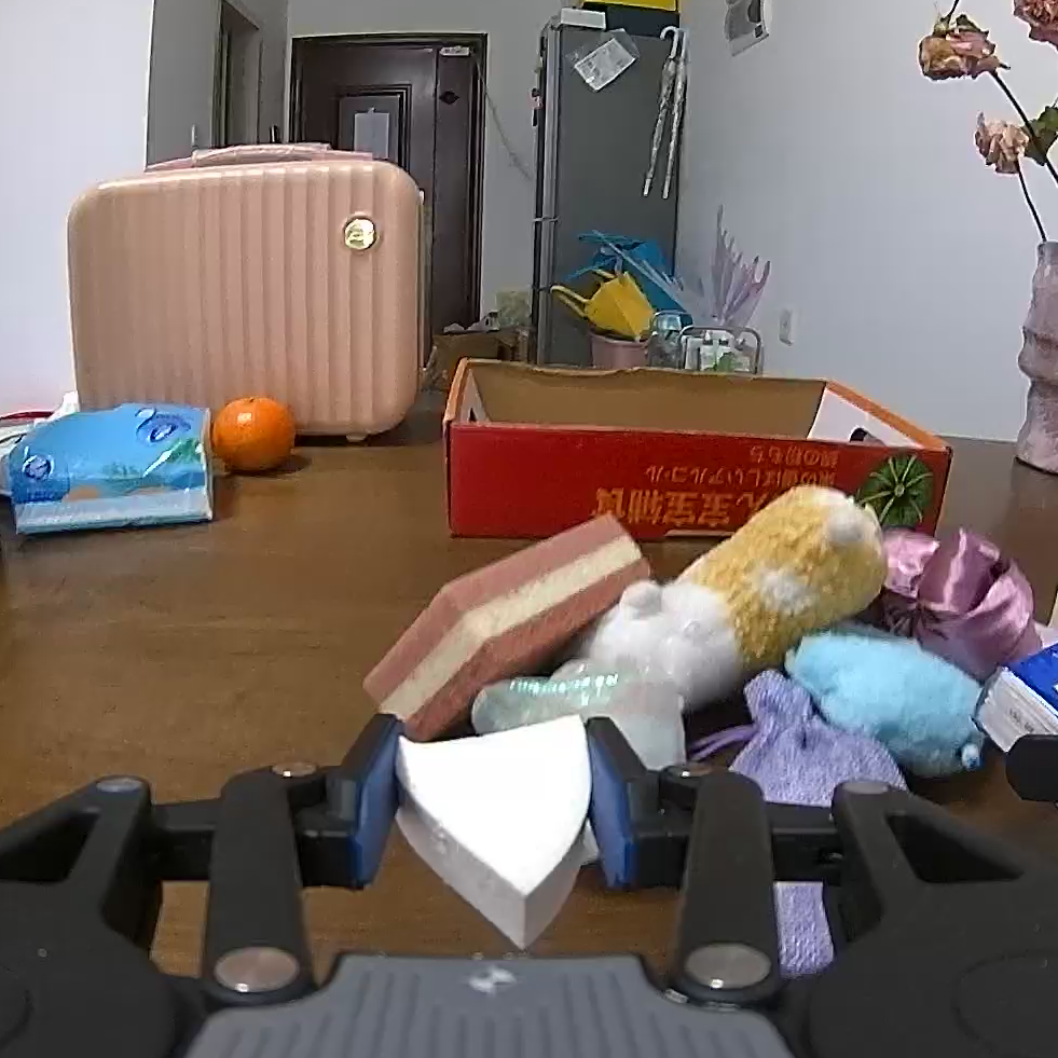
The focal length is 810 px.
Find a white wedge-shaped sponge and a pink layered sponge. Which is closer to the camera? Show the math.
White wedge-shaped sponge: pixel (492, 812), depth: about 12.7 cm
Pink layered sponge: pixel (504, 617), depth: about 26.0 cm
Depths: 12.7 < 26.0
Closer to the camera: white wedge-shaped sponge
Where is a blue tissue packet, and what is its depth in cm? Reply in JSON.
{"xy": [126, 466], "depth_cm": 47.0}
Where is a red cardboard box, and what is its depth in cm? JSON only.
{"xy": [546, 447], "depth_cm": 46.6}
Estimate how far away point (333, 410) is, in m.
0.66
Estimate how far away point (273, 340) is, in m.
0.63
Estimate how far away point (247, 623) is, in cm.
38.2
